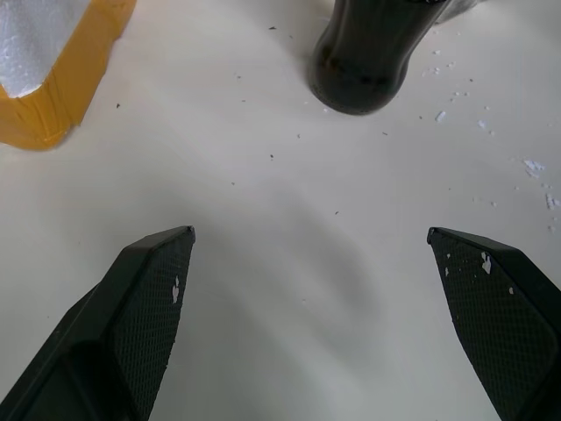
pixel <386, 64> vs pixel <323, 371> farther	pixel <386, 64>
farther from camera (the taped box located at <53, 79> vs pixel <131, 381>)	the taped box located at <53, 79>
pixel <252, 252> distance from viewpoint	15cm
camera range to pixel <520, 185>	20cm
